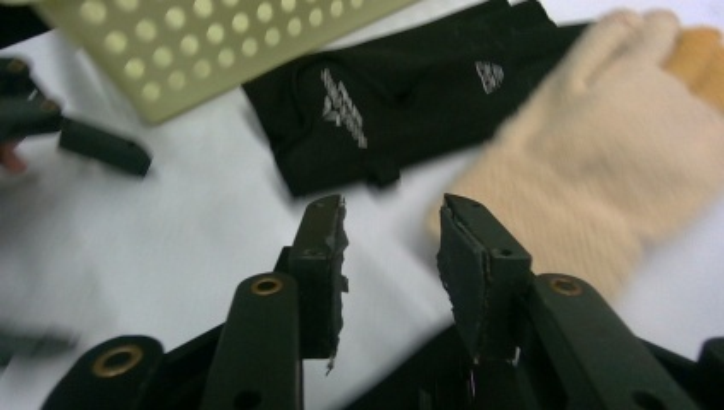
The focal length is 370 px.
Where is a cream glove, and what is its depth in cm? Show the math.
Position in the image: (598, 171)
Opposite edges: (542, 86), (691, 221)
Apparent size = sqrt((691 - 542)^2 + (221 - 86)^2) = 201 px
Physical size: about 8.3 cm
Depth = focal length * physical size / apparent size = 370 * 8.3 / 201 = 15.3 cm
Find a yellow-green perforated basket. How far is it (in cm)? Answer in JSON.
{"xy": [214, 43], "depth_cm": 19.2}
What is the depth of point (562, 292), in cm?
6.7
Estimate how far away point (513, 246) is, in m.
0.08
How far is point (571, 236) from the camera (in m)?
0.14
